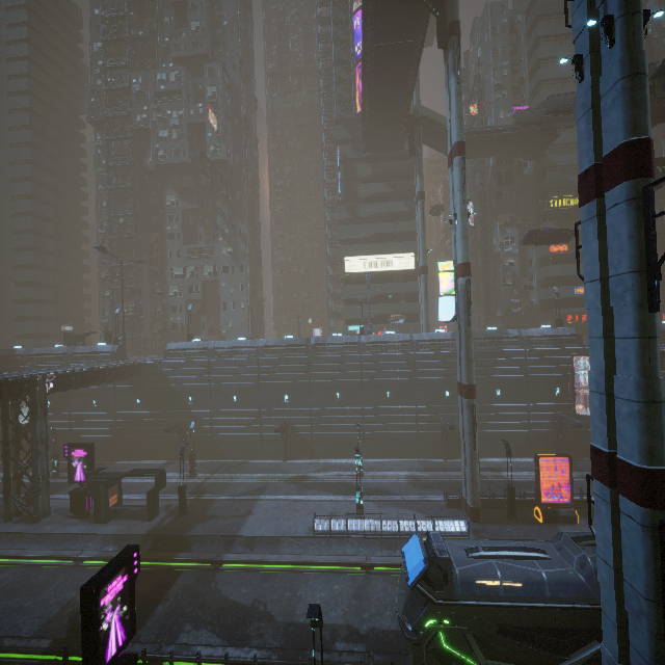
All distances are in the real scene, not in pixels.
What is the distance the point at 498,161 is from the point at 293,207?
45481 mm

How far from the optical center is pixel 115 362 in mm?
38500

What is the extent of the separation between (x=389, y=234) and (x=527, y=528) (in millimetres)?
39498

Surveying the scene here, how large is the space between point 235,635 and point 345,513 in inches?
438

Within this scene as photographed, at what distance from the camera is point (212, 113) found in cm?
5147

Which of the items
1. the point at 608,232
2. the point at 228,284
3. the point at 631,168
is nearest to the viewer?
the point at 631,168

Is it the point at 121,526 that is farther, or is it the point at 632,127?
the point at 121,526

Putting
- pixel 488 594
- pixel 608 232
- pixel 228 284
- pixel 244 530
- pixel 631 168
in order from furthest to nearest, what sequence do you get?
pixel 228 284, pixel 244 530, pixel 488 594, pixel 608 232, pixel 631 168

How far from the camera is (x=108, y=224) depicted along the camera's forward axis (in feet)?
174

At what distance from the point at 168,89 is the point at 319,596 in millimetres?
67342

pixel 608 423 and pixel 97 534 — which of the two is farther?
pixel 97 534

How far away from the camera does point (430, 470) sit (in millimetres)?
34188

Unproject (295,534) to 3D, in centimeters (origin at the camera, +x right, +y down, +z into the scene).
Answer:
(-265, 1453, 2391)

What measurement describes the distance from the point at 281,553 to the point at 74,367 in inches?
1023

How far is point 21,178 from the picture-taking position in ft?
190

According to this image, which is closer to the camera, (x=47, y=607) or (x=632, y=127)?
(x=632, y=127)

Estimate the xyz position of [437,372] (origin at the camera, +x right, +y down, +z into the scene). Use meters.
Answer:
(11.78, 4.47, 37.12)

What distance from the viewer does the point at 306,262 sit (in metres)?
78.1

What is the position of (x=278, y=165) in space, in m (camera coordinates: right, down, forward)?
(-12.69, -39.56, 78.88)

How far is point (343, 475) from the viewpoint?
111 feet

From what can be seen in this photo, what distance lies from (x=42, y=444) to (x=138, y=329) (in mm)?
27808

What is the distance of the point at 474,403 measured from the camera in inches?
962

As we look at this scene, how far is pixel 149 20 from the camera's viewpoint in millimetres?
55719
